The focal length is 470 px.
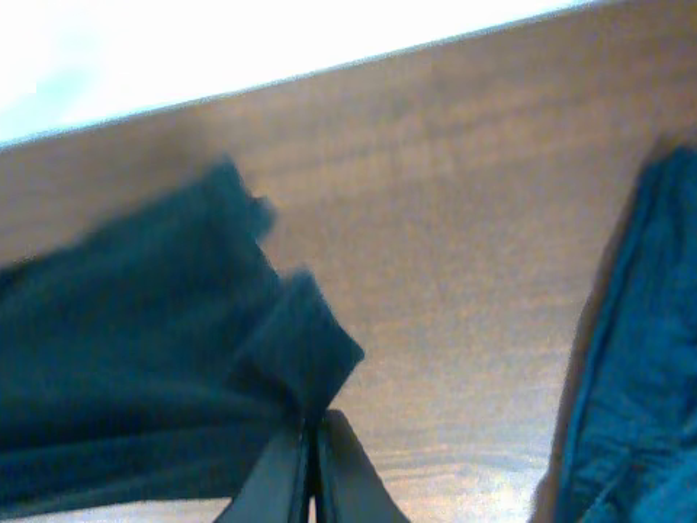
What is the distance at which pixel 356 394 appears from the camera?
43.8cm

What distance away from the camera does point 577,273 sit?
0.438 metres

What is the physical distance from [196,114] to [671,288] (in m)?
0.491

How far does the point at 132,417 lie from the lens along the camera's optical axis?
17.05 inches

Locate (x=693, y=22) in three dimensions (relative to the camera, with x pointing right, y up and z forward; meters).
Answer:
(0.327, 0.228, 0.473)

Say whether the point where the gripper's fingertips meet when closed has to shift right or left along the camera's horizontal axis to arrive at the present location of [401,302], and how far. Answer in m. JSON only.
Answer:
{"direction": "right", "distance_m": 0.057}

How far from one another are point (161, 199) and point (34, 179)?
0.573 feet

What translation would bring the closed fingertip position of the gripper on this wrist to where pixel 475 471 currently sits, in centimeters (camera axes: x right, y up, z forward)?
(11.6, -14.6, 32.0)

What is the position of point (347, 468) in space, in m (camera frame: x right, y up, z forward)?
(0.000, -0.029, 0.067)

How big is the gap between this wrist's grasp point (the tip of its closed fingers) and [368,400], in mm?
355

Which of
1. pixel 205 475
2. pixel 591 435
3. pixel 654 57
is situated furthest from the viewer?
pixel 654 57

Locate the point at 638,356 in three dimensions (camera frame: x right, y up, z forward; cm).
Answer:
(23.5, -7.8, 40.2)

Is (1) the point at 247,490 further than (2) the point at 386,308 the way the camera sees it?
No

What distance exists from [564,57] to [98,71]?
46.5 cm

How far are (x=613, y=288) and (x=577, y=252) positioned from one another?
0.043 meters

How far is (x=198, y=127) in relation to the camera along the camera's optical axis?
516mm

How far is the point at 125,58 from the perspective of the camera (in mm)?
444

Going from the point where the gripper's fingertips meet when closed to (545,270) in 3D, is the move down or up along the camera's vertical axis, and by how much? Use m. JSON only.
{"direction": "up", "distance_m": 0.026}

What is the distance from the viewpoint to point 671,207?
1.419 ft

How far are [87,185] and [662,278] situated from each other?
22.95 inches

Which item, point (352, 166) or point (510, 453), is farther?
point (352, 166)

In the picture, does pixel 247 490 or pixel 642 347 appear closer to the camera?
pixel 247 490

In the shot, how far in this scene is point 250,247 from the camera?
48.0 centimetres

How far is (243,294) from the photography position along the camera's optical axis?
0.466 meters

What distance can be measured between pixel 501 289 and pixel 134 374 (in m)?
0.356

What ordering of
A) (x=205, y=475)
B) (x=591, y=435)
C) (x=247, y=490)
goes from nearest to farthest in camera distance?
(x=247, y=490)
(x=591, y=435)
(x=205, y=475)

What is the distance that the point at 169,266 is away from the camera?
478mm
